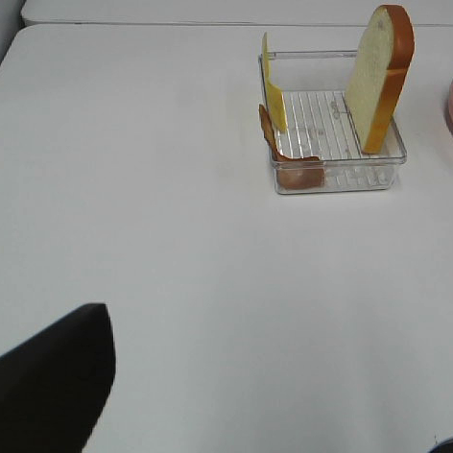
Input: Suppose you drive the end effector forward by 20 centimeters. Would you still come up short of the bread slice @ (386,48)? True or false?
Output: True.
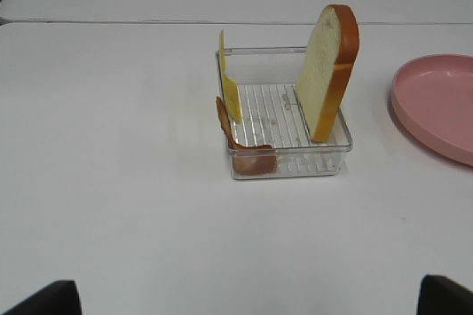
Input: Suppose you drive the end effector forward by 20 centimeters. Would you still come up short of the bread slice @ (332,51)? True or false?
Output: True.
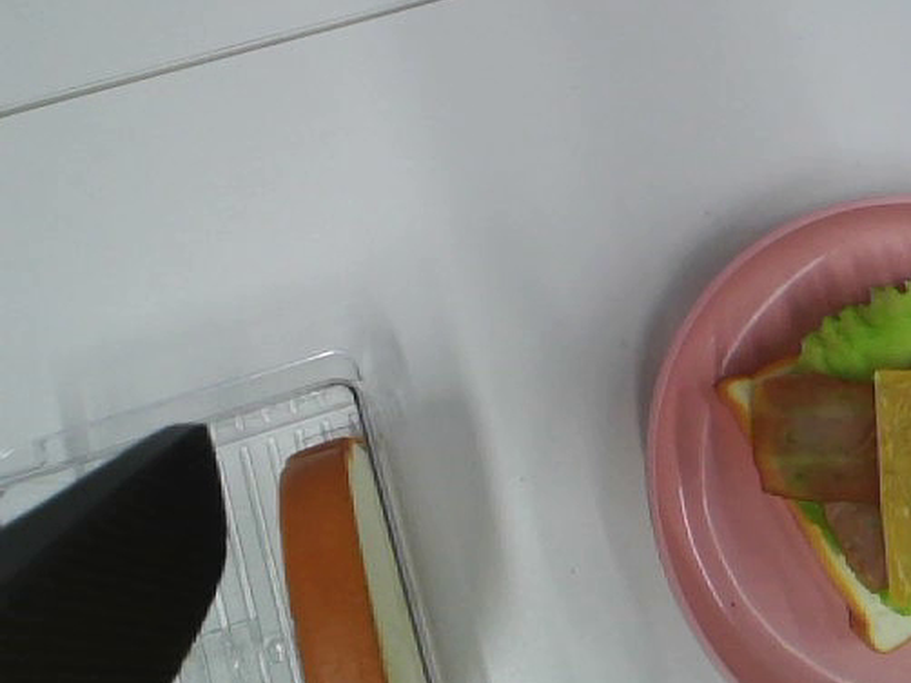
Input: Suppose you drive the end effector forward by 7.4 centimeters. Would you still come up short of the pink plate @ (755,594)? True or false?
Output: True.
